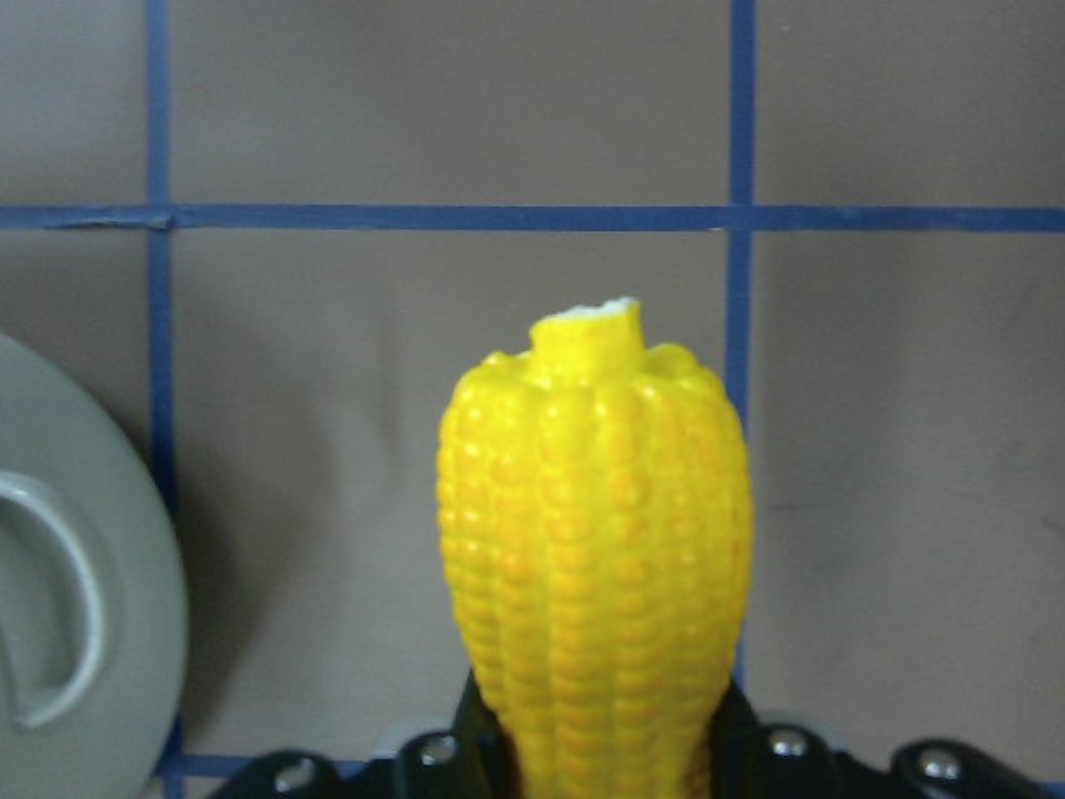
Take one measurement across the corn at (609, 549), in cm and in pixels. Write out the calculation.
Actual span ≈ 4.8 cm
Edge pixels: (441, 549), (749, 549)
Apparent span = 749 - 441 = 308 px
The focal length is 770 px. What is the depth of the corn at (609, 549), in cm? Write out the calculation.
Distance = focal length · actual span / apparent span = 770 · 4.8 / 308 = 12.0 cm
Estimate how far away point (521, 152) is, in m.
0.33
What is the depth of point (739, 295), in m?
0.32
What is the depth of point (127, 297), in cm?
35.3
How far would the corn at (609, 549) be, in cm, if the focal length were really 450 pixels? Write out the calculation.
Distance = focal length · actual span / apparent span = 450 · 4.8 / 308 = 7.0 cm
